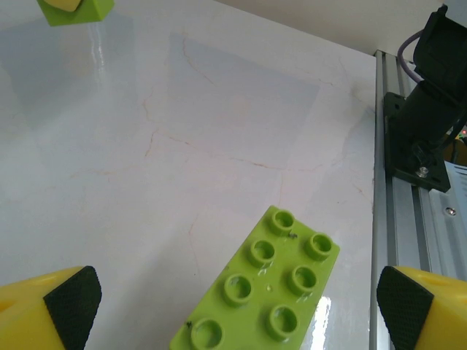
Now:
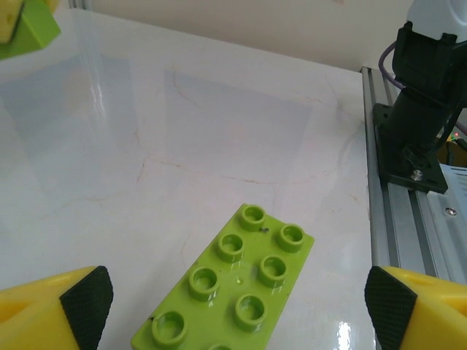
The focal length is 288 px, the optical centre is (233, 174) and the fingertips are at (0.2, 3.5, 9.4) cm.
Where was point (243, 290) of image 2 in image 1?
[274, 298]
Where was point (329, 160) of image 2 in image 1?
[336, 149]
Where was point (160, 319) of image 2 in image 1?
[198, 327]
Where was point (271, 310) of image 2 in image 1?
[300, 320]
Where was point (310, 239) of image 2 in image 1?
[336, 249]
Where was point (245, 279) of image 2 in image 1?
[275, 287]
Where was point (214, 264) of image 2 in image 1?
[247, 271]
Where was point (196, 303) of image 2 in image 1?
[229, 309]
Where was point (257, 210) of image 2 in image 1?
[286, 215]
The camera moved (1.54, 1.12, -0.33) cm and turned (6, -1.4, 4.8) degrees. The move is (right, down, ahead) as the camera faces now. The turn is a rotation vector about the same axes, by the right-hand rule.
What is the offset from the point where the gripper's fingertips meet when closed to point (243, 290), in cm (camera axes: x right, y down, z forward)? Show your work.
Match in image 1: (274, 298)
Lens distortion: small
With the camera's turn undone = (274, 298) rotated by (-6, 1.4, -4.8) degrees = (296, 332)
Disparity in x = 296 - 243 = 53 px
Pixels from centre = 296 - 233 = 63 px
Depth = (focal length * move right - pixels from centre * move ahead) / disparity = (288 * 1.54 - 63 * (-0.33)) / 53 = (443.52 - (-20.79)) / 53 = 464.31 / 53 = 8.8 cm
Right of the camera = (x - centre x) * depth / focal length = (243 - 233) * 8.8 / 288 = 0.3 cm
Down from the camera = (y - centre y) * depth / focal length = (290 - 174) * 8.8 / 288 = 3.5 cm
Offset = (right, down, depth) - fingertips = (0.3, 3.5, 8.8) - (0.2, 3.5, 9.4) = (0.1, 0.0, -0.6) cm
If I closed now, would that point be between the fingertips? yes
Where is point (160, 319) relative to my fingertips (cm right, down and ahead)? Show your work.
Match in image 1: (198, 327)
Lens distortion: small
With the camera's turn undone = (198, 327) rotated by (-6, 1.4, -4.8) degrees = (218, 370)
Disparity in x = 218 - 160 = 58 px
Pixels from centre = 218 - 233 = -15 px
Depth = (focal length * move right - pixels from centre * move ahead) / disparity = (288 * 1.54 - (-15) * (-0.33)) / 58 = (443.52 - 4.95) / 58 = 438.57 / 58 = 7.6 cm
Right of the camera = (x - centre x) * depth / focal length = (160 - 233) * 7.6 / 288 = -1.9 cm
Down from the camera = (y - centre y) * depth / focal length = (319 - 174) * 7.6 / 288 = 3.8 cm
Offset = (right, down, depth) - fingertips = (-1.9, 3.8, 7.6) - (0.2, 3.5, 9.4) = (-2.1, 0.3, -1.8) cm
If I closed now, would that point be between the fingertips? maybe
